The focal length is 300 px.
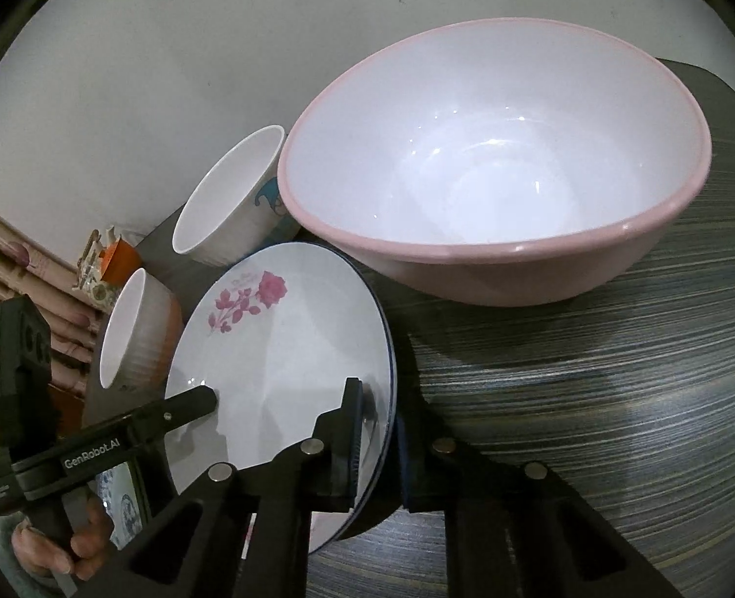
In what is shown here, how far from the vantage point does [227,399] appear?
17.6 cm

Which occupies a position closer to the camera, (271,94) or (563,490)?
(563,490)

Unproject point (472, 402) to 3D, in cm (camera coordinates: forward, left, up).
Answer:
(11.3, -4.3, -4.2)

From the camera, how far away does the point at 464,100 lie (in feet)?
0.47

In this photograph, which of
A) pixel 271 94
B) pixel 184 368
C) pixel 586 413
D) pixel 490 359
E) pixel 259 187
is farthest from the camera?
pixel 271 94

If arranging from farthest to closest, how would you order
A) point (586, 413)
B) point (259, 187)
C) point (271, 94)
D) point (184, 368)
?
point (271, 94) → point (184, 368) → point (259, 187) → point (586, 413)

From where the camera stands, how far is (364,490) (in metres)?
0.10

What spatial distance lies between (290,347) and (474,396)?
10.2cm

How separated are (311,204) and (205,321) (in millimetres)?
149

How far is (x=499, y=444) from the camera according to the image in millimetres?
100

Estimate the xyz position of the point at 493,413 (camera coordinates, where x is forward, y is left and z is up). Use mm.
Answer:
(106, -50, -46)

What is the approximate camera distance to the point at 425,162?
0.512 ft

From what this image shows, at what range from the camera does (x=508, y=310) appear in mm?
122

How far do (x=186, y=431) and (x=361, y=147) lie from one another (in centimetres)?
20.9

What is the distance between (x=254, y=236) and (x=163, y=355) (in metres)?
0.14

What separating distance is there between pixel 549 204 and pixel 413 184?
0.07 metres

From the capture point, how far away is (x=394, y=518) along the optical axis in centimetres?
10.3

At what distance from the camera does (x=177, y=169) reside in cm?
38.0

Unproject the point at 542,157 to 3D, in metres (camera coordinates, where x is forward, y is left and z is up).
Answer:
(0.127, -0.092, 0.076)

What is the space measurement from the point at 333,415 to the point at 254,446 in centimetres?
8.9

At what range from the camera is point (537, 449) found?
0.09 meters

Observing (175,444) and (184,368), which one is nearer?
(175,444)
